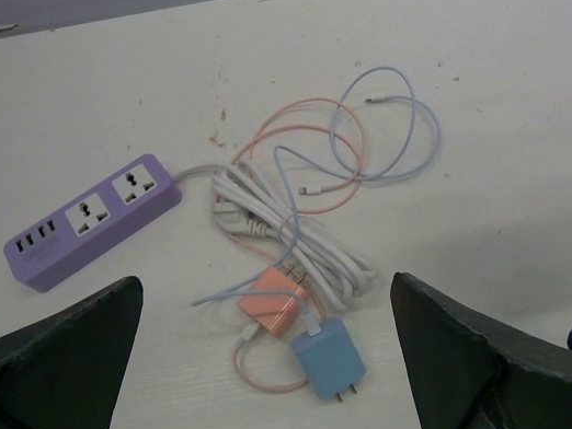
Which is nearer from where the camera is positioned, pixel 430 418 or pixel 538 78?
pixel 430 418

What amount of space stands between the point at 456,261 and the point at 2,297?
1.347 ft

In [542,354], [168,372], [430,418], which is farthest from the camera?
[168,372]

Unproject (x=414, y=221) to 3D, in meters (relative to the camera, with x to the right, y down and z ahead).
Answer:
(0.116, 0.006, 0.385)

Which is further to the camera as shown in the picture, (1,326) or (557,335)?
(1,326)

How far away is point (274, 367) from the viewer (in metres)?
0.340

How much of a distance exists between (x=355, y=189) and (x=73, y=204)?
264 millimetres

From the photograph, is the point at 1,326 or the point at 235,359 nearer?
the point at 235,359

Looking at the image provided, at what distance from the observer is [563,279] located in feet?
1.139

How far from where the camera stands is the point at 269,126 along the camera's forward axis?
0.452 m

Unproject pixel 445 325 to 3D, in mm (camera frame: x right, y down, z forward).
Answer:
(37, 26, 99)

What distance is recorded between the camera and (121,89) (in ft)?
1.642

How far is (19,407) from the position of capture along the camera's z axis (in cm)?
7.9

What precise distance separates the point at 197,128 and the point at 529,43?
0.382 meters

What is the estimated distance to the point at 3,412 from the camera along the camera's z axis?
0.075 m

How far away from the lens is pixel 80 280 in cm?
39.2

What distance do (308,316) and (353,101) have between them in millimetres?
250

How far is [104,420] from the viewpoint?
0.384ft

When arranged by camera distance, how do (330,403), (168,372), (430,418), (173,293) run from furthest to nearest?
(173,293), (168,372), (330,403), (430,418)

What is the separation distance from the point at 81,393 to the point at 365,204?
0.324 meters

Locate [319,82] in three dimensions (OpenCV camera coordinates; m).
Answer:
(0.037, -0.147, 0.473)

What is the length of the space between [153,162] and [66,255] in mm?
113

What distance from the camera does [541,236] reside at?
36.6 cm
